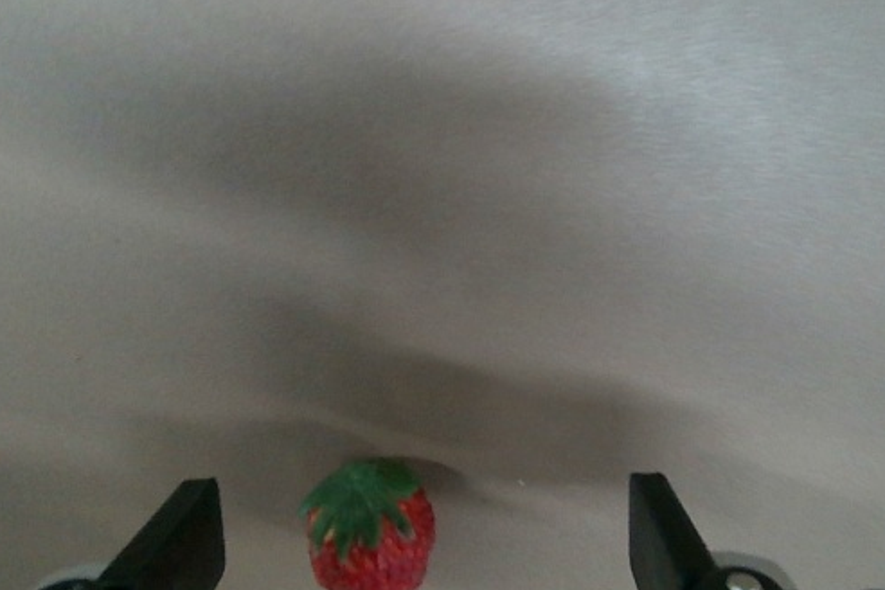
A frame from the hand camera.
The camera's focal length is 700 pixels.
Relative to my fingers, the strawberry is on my left.
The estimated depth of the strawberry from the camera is 15.9 cm.
